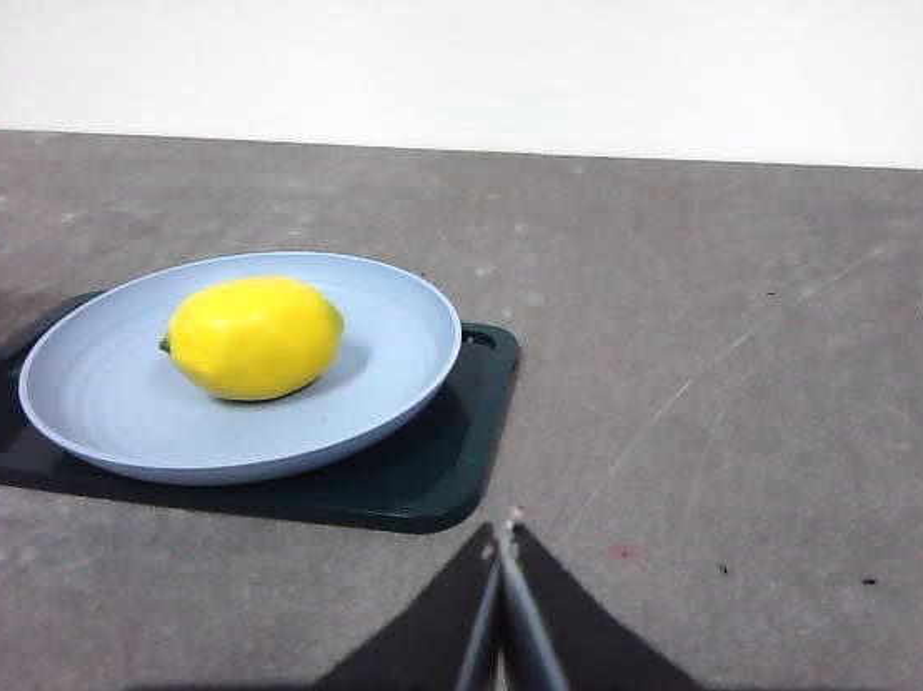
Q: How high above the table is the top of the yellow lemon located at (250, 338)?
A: Measured up from the table, the highest point of the yellow lemon located at (250, 338) is at 6 cm.
